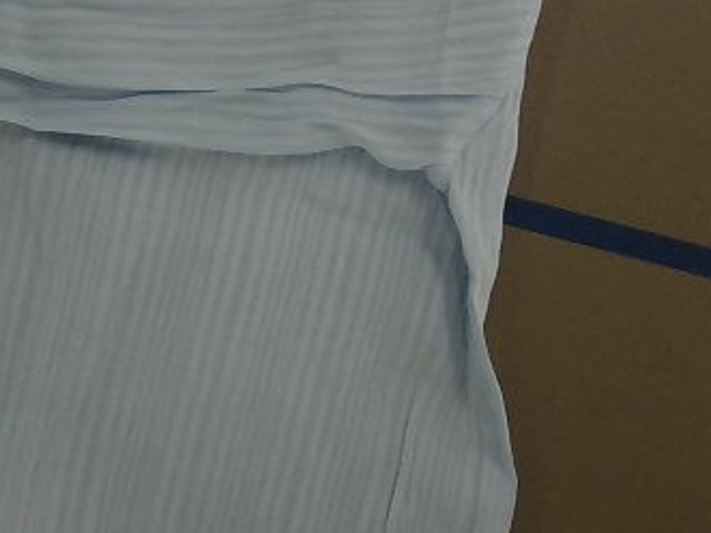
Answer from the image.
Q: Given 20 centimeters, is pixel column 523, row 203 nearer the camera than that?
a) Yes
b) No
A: b
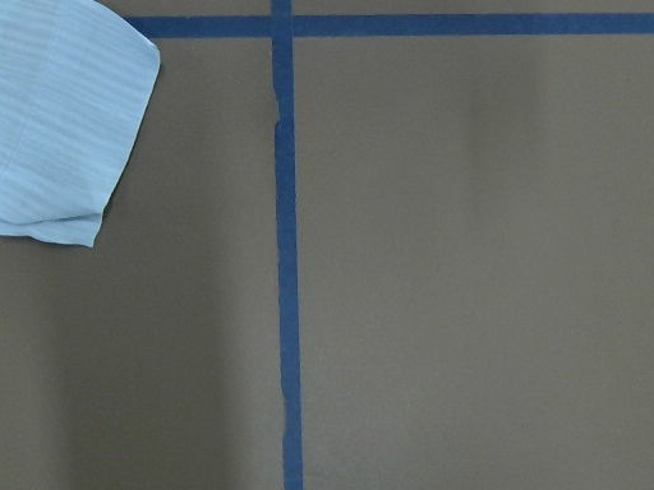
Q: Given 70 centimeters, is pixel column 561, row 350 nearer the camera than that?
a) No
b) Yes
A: b
